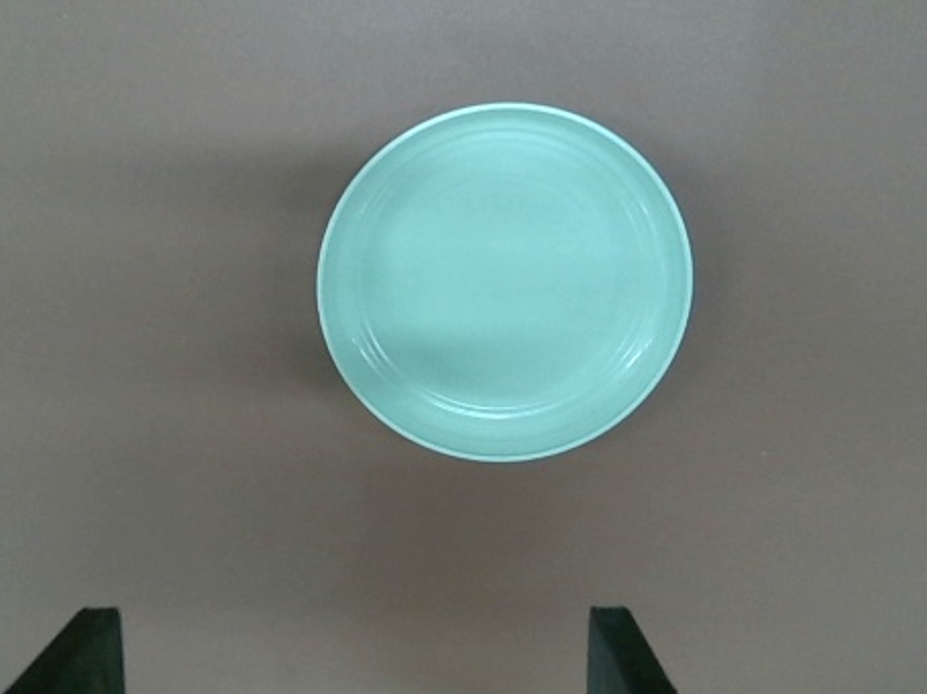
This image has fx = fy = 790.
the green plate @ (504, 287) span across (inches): 8
